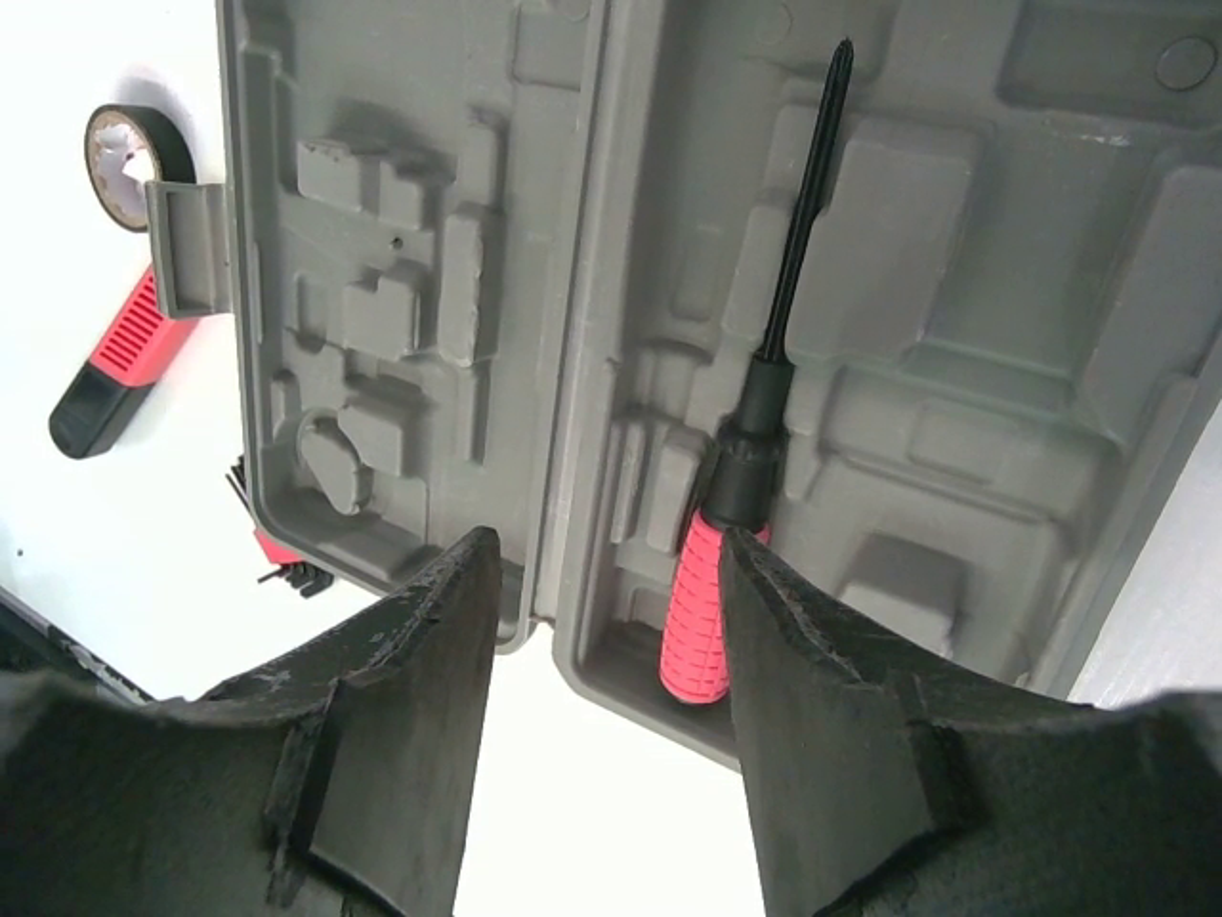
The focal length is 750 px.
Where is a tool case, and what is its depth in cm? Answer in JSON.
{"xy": [489, 239], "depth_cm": 20.0}
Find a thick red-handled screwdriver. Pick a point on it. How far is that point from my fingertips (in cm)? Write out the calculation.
Where the fingertips would meet: pixel (607, 542), depth ≈ 14.9 cm
Thick red-handled screwdriver: pixel (753, 438), depth ≈ 17.4 cm
Ahead = object depth - fingertip depth = 17.4 - 14.9 = 2.5 cm
Right of the fingertips ≈ 3.4 cm
Down from the fingertips ≈ -2.1 cm
Total distance = √(ahead² + right² + down²) = √(2.5² + 3.4² + (-2.1)²) = 4.7 cm
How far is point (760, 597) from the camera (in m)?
0.106
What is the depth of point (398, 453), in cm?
23.5
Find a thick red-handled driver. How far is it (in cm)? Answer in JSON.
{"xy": [694, 669], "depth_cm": 19.7}
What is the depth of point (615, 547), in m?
0.209
